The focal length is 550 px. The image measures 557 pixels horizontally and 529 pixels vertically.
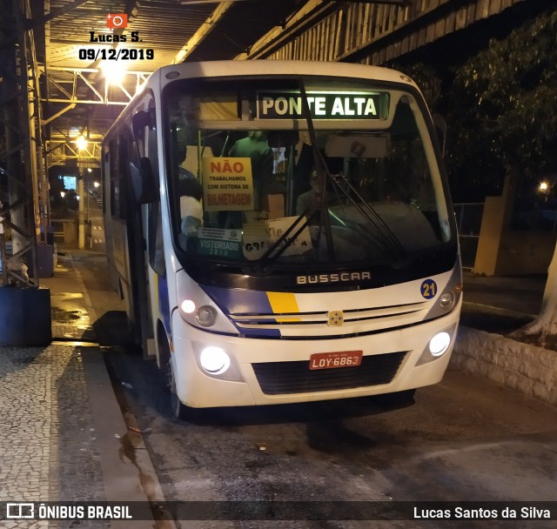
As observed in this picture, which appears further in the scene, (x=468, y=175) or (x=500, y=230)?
(x=500, y=230)

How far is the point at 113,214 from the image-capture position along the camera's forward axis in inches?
342

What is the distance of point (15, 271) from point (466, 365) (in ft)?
19.4

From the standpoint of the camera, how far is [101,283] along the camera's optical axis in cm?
1328

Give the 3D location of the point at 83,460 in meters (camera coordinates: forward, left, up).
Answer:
(3.96, 1.41, -1.42)

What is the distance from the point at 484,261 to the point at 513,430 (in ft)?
35.5

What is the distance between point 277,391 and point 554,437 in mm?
2477

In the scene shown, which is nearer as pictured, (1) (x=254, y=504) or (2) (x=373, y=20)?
(1) (x=254, y=504)

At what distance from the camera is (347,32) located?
10891 millimetres

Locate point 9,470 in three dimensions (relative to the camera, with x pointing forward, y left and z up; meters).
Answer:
(3.78, 1.85, -1.42)

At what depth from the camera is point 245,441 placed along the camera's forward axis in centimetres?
457

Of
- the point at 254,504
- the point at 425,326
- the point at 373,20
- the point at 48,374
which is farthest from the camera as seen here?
the point at 373,20

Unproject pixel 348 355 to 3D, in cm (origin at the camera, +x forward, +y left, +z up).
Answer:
(431, -55, -72)

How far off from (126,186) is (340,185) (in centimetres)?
313

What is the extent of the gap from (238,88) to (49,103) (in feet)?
54.8

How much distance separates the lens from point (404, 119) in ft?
16.5

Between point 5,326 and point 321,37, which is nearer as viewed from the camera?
point 5,326

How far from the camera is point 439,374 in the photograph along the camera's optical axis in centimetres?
483

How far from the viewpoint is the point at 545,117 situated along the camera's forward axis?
6.40m

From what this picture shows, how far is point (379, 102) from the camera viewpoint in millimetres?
4969

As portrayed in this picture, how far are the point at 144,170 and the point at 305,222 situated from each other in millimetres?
1445

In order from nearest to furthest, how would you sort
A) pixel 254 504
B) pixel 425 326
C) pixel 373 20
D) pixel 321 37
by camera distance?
pixel 254 504
pixel 425 326
pixel 373 20
pixel 321 37

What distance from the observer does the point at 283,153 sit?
4.75 meters
